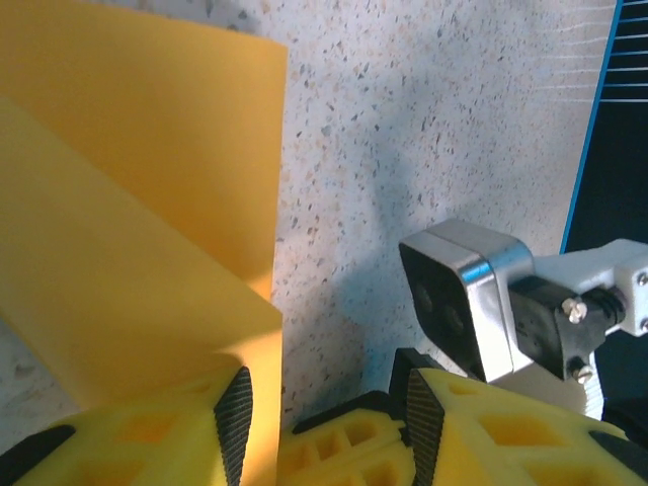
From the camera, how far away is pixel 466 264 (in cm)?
10.8

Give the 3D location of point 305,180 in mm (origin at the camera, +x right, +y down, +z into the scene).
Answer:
(-6, -19, 121)

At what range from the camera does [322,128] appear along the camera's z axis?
12.1 centimetres

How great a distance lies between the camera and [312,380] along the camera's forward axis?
14.9 cm

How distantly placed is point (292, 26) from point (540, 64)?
236 mm

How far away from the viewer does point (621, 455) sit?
0.06 metres

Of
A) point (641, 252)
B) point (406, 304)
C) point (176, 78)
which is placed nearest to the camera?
point (176, 78)

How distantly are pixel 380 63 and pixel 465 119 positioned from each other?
8.1cm

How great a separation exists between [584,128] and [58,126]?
515 millimetres

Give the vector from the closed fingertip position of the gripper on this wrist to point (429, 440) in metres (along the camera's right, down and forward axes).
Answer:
(0.019, 0.004, -0.017)

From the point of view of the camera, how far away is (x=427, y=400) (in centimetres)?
7.7

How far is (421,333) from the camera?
8.59 inches

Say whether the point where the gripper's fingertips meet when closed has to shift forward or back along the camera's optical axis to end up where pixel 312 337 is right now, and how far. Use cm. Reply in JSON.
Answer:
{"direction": "forward", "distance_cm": 4.9}

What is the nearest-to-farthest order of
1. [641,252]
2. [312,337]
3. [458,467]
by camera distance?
[458,467] < [641,252] < [312,337]

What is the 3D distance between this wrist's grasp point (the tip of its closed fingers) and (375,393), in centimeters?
6.5

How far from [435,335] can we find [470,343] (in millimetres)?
23

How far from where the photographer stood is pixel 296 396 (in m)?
0.14

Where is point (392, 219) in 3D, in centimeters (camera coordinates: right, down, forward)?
(2.9, -1.0, 16.6)

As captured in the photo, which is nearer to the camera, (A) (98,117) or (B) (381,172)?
(A) (98,117)

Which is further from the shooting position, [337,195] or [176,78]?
[337,195]

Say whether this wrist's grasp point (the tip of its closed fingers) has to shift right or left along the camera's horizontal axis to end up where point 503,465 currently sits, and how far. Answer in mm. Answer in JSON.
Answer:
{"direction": "right", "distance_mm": 24}

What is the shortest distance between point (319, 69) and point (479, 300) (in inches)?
3.14

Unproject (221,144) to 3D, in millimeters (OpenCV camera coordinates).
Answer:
(-24, -23, 94)

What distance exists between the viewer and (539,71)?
271mm

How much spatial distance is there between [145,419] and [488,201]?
0.775 ft

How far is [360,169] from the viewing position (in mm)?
141
